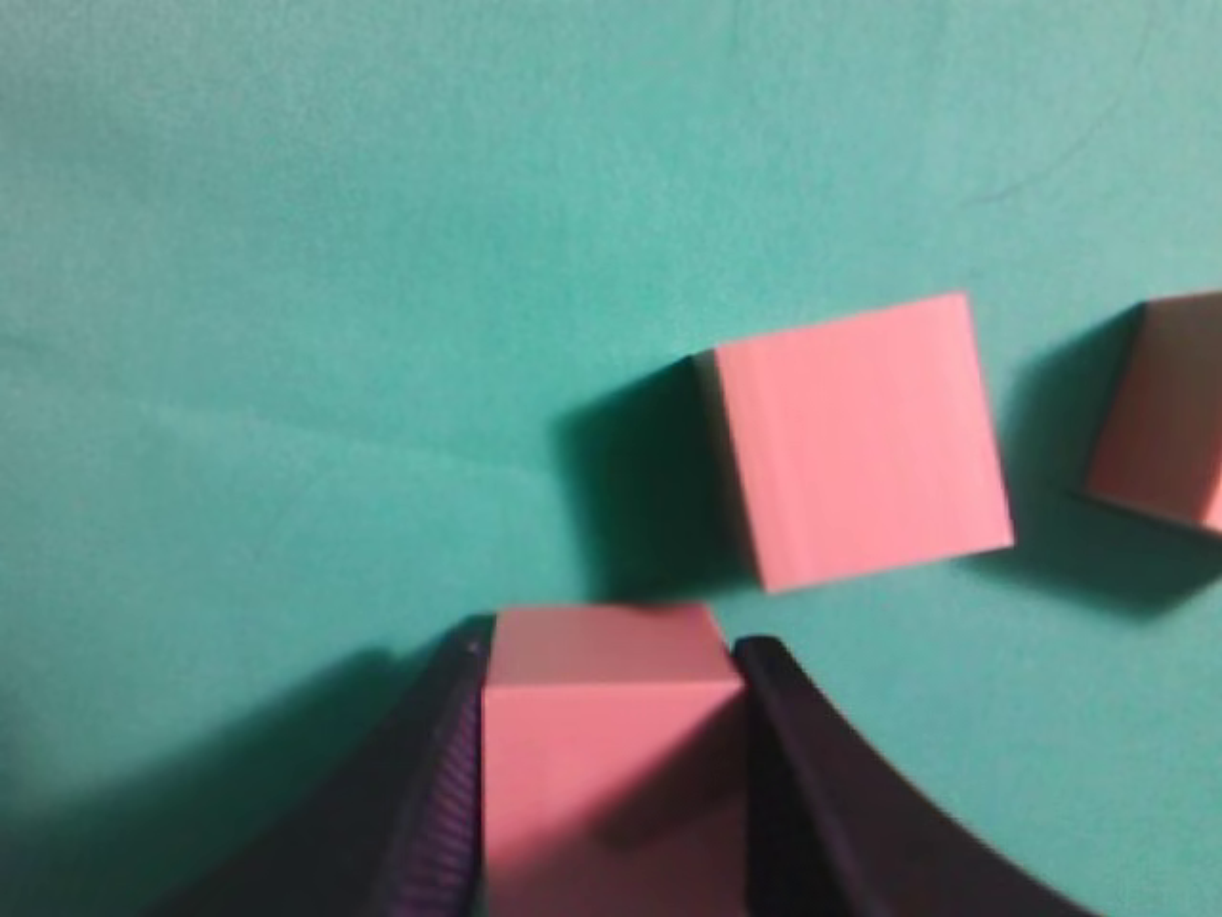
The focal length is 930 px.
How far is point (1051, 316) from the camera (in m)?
0.139
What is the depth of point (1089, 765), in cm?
14.4
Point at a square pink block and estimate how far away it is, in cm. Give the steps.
Location: (860, 440)
Edges: (729, 473), (990, 417)
Span in pixels = sqrt((990 - 729)^2 + (473 - 417)^2) = 267 px
Actual span: about 3.1 cm
Distance from the camera = focal length * actual span / span in pixels = 930 * 3.1 / 267 = 10.8 cm
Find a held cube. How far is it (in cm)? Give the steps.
Location: (608, 746)
Edges: (482, 760), (745, 760)
Span in pixels = 745 - 482 = 263 px
Actual span: about 2.9 cm
Distance from the camera = focal length * actual span / span in pixels = 930 * 2.9 / 263 = 10.3 cm
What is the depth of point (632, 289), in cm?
13.9
